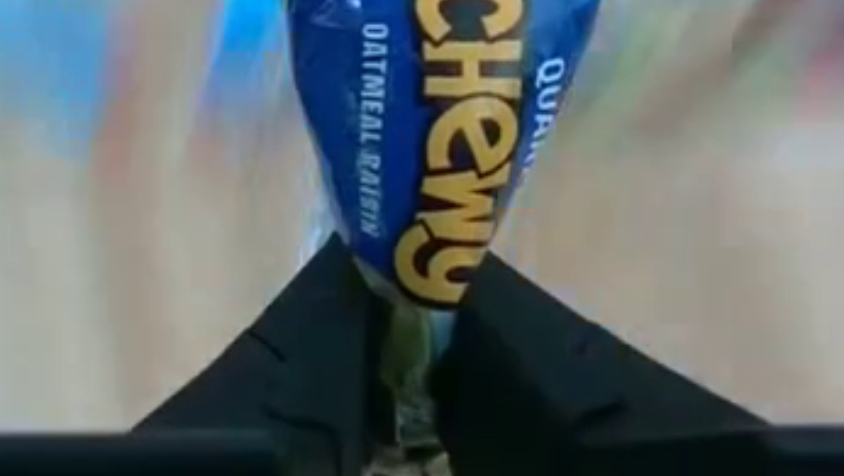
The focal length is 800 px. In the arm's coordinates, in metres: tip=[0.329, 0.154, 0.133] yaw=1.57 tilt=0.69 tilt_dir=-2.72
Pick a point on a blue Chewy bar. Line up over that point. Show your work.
Blue Chewy bar: pixel (445, 67)
Spot straight below the gripper: (415, 273)
Offset right in the image ≈ 0.012 m
Offset up in the image ≈ 0.015 m
Image right, in the arm's axes = (cos(yaw), sin(yaw)) = (cos(1.57), sin(1.57)) = (0.001, 1.000)
Image up, in the arm's axes = (-sin(yaw), cos(yaw)) = (-1.000, 0.001)
Move = offset right × image right + offset up × image up = 0.012 × (0.001, 1.000) + 0.015 × (-1.000, 0.001) = (-0.015, 0.012) m
Goal = tip + move = (0.329, 0.154) + (-0.015, 0.012) = (0.314, 0.166) m
Distance to move = √((-0.015)² + 0.012²) = 0.019 m
Lined up to begin with (within 0.02 m)? 0.019 < 0.02, so yes
